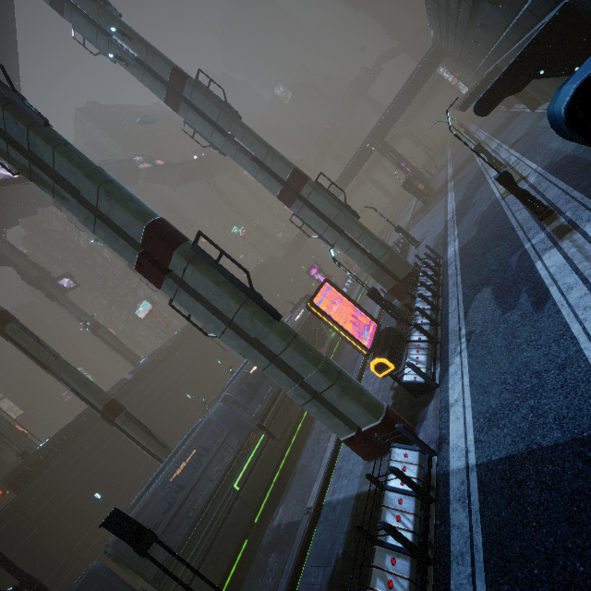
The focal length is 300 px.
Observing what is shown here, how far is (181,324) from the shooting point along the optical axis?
63.0 meters

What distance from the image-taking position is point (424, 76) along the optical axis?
39125 millimetres

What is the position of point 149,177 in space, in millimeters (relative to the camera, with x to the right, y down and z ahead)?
(-28186, -22674, 56906)

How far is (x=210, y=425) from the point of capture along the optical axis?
33938 mm

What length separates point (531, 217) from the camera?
1252 centimetres

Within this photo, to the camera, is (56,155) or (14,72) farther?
(14,72)

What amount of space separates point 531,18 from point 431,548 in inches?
777

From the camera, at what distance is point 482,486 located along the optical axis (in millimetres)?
6234

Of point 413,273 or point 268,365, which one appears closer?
point 268,365

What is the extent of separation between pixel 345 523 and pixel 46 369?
20.5 meters

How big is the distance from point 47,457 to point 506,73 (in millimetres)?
40275

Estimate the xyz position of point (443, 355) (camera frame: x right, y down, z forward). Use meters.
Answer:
(5.40, 2.17, 10.77)

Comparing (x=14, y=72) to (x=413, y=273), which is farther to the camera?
(x=14, y=72)

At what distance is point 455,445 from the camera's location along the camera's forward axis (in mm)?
7531

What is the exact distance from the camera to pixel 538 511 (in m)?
5.11

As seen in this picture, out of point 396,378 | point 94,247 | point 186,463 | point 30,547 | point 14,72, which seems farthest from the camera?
point 94,247

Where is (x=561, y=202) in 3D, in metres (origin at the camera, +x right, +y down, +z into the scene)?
(10.21, -3.56, 11.32)

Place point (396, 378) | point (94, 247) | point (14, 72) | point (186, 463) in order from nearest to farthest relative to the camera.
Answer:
point (396, 378)
point (186, 463)
point (14, 72)
point (94, 247)

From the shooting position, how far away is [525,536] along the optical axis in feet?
16.5

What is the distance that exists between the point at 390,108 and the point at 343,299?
4214cm

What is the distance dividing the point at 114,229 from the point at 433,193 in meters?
38.2

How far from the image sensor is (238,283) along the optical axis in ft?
28.7

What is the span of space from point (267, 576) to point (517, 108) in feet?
143
